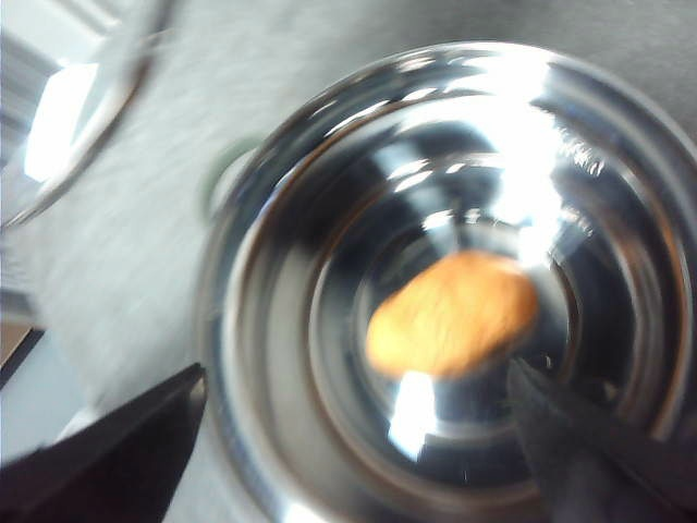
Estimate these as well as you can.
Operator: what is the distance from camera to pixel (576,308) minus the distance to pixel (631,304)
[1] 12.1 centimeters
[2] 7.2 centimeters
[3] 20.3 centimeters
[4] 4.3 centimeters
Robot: [4] 4.3 centimeters
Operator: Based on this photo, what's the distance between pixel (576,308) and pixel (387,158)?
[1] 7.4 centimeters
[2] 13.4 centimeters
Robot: [2] 13.4 centimeters
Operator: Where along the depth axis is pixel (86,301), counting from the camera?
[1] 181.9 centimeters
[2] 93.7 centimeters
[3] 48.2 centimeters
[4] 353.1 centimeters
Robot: [3] 48.2 centimeters
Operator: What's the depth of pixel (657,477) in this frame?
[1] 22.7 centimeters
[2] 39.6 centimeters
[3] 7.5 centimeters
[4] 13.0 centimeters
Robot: [3] 7.5 centimeters
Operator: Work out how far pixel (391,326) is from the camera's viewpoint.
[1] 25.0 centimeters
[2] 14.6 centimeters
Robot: [1] 25.0 centimeters
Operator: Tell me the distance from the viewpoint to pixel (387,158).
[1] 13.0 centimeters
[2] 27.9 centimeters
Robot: [2] 27.9 centimeters
